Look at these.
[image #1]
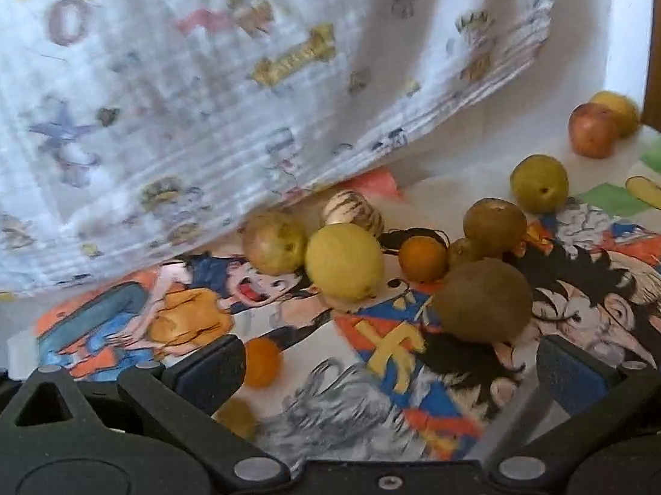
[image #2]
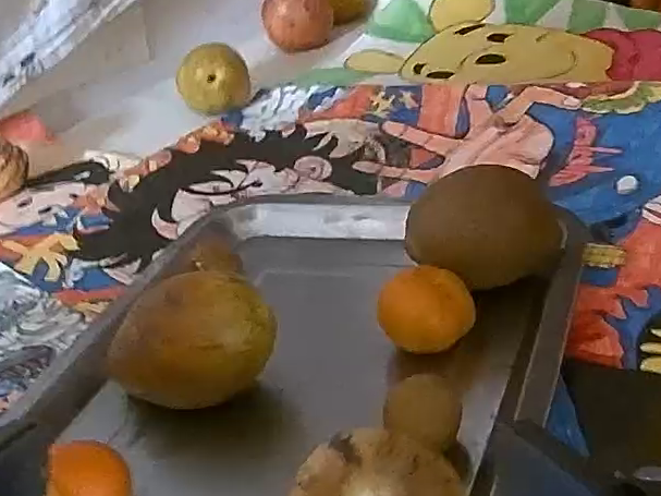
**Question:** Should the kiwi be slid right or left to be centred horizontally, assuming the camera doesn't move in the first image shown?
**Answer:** left

